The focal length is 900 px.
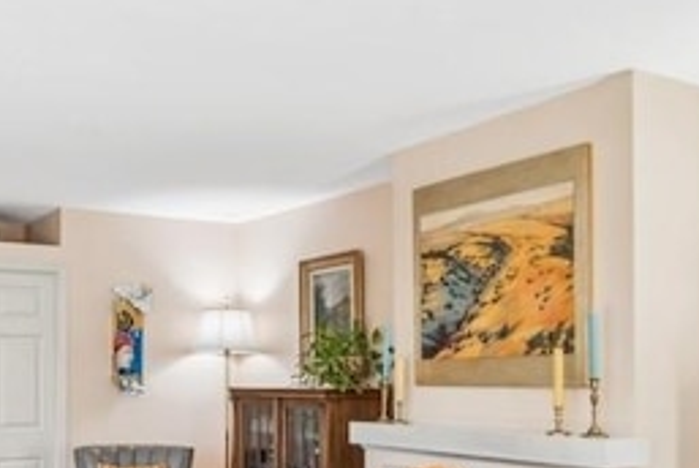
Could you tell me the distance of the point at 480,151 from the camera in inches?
163

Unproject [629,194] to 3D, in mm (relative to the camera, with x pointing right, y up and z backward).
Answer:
(980, 119, -3521)

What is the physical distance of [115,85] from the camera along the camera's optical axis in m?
3.45

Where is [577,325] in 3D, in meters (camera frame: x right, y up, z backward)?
(0.85, -0.37, -3.64)

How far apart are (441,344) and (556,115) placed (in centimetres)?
108

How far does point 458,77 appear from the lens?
3550 mm

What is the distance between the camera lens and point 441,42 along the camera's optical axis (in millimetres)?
3194

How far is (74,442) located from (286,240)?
6.31ft

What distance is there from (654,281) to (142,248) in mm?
3526

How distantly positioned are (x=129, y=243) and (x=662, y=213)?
11.6 feet

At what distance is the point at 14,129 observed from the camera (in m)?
3.96

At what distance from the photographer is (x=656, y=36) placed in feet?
10.6

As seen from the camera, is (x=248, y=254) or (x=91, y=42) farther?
(x=248, y=254)

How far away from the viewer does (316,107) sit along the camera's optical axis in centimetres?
385

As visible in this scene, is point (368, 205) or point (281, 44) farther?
point (368, 205)

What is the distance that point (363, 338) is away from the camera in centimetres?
510

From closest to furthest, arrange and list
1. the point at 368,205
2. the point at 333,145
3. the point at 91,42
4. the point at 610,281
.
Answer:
the point at 91,42, the point at 610,281, the point at 333,145, the point at 368,205

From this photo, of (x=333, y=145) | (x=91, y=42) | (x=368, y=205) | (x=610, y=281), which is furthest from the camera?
(x=368, y=205)

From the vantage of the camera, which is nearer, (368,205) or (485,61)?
(485,61)

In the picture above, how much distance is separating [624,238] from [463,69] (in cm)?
85

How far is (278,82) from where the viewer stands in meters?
3.53

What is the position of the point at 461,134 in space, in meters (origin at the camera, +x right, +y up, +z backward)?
(0.47, 0.42, -4.24)

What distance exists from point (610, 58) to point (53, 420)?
3.91 metres
